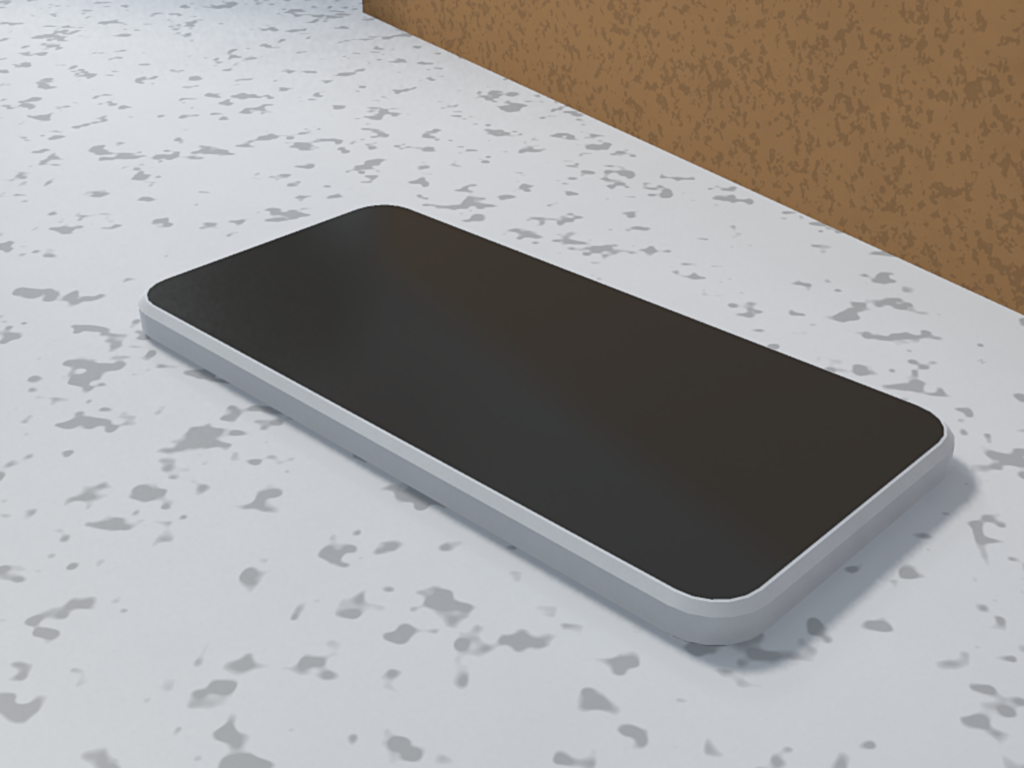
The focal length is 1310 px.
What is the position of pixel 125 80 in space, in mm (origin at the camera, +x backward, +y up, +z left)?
(-421, 98, 124)

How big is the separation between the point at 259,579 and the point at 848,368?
0.405 feet

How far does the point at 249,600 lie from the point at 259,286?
0.092 m

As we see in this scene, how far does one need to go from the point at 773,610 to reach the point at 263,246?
15.0cm

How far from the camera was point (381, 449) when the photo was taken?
8.67 inches

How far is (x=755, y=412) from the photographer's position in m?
0.226

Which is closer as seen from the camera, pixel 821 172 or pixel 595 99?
pixel 821 172

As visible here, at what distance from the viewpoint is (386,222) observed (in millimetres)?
299

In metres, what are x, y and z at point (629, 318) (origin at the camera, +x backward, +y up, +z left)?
(-0.257, 0.013, -0.023)

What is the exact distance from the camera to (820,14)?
301mm

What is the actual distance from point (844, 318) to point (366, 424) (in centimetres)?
11.0

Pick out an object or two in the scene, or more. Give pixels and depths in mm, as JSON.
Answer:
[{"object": "phone", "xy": [563, 413], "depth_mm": 226}]

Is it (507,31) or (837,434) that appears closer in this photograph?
(837,434)

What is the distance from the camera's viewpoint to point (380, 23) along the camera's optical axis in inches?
18.97

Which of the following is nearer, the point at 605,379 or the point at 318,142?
the point at 605,379

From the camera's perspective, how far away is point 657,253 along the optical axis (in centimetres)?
30.4

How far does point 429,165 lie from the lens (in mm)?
354

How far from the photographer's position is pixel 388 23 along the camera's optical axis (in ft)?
1.577
